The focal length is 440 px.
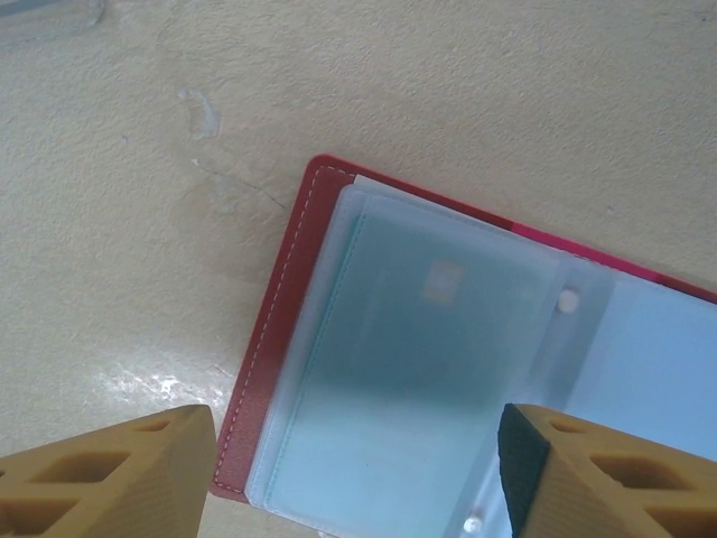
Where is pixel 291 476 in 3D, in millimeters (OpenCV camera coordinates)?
(-18, 60, 126)

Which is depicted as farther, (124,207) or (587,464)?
(124,207)

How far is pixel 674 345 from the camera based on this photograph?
0.121 metres

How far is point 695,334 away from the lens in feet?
0.394

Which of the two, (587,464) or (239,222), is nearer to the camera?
(587,464)

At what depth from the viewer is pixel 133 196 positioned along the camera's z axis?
12.5 centimetres

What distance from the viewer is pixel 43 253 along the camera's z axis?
0.128 m

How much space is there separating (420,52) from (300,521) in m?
0.137

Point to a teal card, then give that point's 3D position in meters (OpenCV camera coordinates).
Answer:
(392, 349), at (0.010, 0.022, 0.120)

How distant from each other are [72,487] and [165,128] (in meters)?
0.093

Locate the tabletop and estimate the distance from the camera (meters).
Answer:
[169,168], 0.124 meters

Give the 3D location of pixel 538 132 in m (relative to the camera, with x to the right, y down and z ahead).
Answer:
(0.050, -0.037, 0.120)

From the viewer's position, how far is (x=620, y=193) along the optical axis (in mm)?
122

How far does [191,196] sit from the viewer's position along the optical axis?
0.409 feet

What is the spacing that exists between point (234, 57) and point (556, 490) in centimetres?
12.3

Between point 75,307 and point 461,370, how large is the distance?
113 millimetres

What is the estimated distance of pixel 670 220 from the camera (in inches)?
4.84

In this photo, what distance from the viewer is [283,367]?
12.3cm
